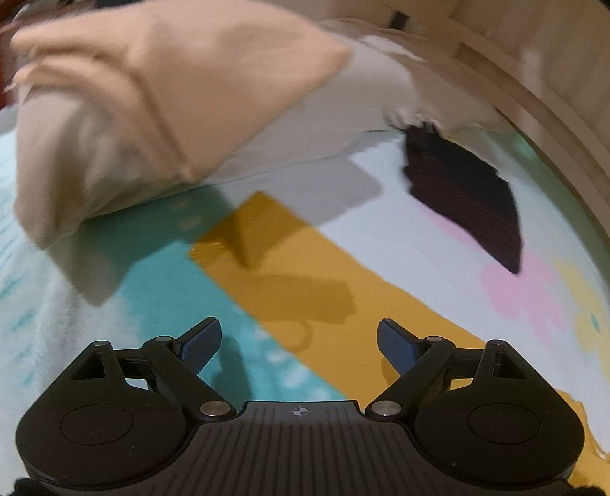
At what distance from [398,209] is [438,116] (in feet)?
0.92

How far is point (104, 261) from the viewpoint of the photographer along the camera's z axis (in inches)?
5.81

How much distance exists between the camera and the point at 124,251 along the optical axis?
15.7cm

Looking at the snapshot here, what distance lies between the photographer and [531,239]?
1.199 feet

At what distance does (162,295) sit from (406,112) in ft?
1.24

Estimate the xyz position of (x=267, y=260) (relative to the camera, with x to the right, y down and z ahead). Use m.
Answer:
(-0.025, 0.008, 0.191)

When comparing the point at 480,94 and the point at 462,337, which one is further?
the point at 480,94

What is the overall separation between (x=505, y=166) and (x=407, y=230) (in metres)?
0.46

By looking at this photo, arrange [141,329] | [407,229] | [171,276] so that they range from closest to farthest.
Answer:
[141,329], [171,276], [407,229]

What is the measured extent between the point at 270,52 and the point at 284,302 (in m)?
0.15

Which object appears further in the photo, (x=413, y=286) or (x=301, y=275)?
(x=413, y=286)

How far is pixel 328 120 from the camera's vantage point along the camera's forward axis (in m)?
0.26

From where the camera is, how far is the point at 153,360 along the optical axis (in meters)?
0.08

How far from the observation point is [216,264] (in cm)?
17.5

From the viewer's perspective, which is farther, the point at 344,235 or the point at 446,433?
the point at 344,235

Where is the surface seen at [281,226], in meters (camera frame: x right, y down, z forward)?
(-0.017, -0.016, 0.213)

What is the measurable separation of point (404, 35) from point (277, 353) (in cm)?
81.4

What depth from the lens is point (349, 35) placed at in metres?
0.44

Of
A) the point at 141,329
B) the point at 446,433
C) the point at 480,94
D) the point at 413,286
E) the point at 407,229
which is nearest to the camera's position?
the point at 446,433

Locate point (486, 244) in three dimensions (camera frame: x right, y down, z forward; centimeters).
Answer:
(21.1, -0.7, 29.1)

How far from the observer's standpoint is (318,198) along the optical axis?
0.24 metres

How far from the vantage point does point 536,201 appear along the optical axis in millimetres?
481

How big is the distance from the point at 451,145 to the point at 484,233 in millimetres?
175
